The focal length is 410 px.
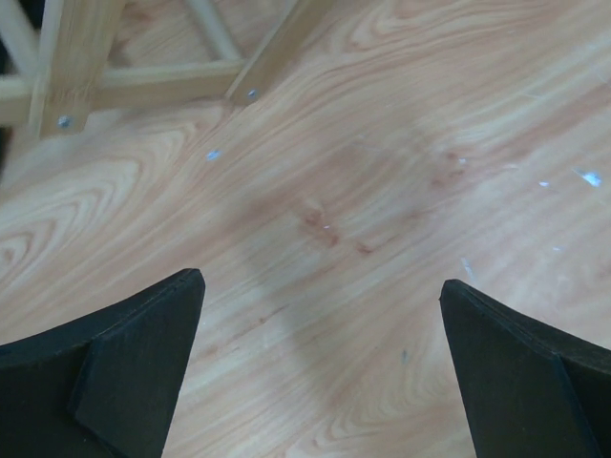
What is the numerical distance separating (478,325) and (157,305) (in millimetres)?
88

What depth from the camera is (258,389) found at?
255mm

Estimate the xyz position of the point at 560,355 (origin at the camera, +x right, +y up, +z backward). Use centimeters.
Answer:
(5.0, -2.5, -7.8)

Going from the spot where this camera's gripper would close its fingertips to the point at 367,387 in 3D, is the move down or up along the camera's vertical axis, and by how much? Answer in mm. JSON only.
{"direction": "down", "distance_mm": 77}

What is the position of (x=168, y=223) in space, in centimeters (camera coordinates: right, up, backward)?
(-8.6, 0.3, -26.4)

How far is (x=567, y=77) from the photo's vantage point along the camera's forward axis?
245 mm

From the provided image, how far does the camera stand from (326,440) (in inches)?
9.84

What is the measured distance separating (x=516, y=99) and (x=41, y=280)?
0.321 metres

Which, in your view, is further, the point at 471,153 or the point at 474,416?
the point at 471,153

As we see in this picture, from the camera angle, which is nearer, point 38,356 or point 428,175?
point 38,356

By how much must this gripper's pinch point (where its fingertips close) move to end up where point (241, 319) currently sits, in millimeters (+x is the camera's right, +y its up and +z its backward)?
(-46, -36, -109)

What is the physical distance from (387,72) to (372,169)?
6.1 centimetres

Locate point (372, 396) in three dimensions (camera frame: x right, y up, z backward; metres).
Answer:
(0.041, -0.102, -0.248)

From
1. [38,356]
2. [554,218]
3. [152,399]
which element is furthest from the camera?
[554,218]

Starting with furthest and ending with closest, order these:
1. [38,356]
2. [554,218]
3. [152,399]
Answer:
[554,218] > [152,399] > [38,356]

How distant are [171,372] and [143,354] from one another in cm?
2.2

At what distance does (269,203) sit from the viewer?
25.9cm

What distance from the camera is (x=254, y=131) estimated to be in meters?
0.261

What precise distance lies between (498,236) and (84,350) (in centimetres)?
23.0

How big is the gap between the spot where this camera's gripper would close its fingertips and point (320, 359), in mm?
119

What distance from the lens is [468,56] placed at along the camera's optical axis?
25.1 centimetres

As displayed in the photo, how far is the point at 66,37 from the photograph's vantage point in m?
0.140

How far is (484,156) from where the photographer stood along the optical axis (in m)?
0.248

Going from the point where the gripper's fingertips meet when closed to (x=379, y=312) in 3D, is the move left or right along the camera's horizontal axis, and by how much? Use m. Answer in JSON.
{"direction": "right", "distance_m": 0.039}

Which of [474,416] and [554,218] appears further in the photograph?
[554,218]

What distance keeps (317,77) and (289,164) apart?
0.057m

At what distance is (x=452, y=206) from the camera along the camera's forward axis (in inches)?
9.77
